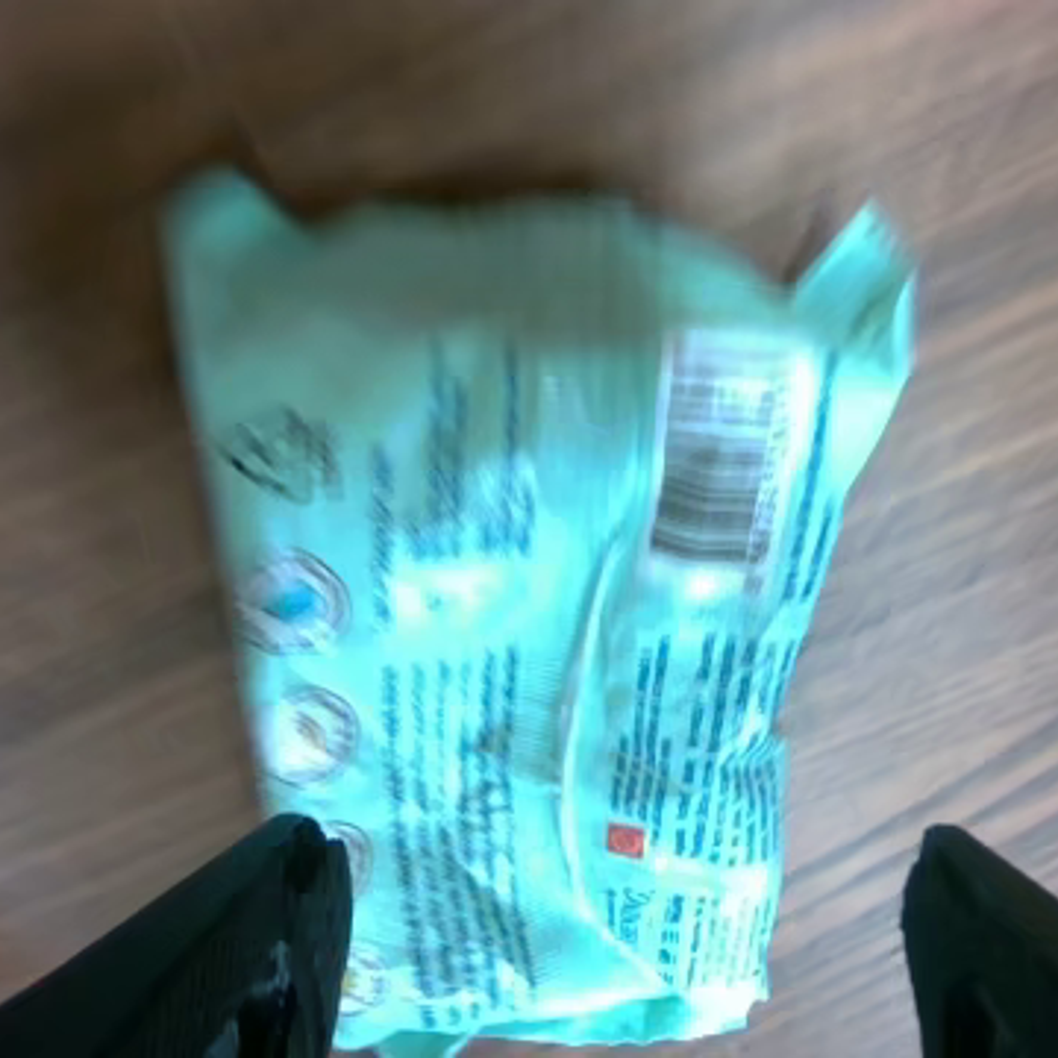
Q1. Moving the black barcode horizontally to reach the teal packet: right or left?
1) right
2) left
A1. 2)

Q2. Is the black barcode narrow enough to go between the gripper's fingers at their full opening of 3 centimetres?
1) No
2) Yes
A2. 2)

